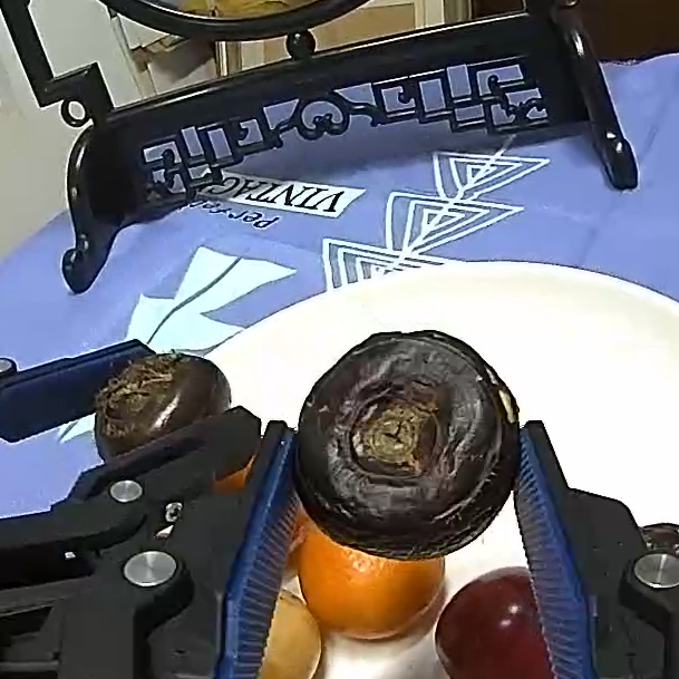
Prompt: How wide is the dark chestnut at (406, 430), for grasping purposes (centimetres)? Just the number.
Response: 3.8

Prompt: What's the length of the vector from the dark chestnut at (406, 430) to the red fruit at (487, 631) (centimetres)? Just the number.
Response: 8.4

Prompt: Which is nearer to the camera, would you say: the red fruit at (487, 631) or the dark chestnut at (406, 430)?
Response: dark chestnut

